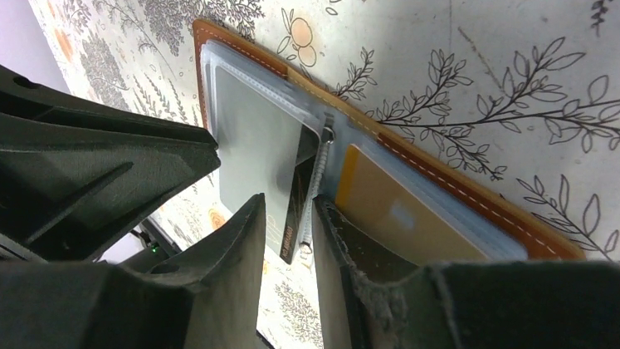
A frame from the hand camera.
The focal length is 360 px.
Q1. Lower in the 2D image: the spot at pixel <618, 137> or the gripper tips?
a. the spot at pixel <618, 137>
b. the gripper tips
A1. b

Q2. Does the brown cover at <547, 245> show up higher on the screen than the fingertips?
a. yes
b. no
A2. b

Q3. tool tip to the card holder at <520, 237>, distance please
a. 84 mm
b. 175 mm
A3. a

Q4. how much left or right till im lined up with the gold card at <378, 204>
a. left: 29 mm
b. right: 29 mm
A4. b

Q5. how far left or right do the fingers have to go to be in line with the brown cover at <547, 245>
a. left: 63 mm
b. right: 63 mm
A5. b

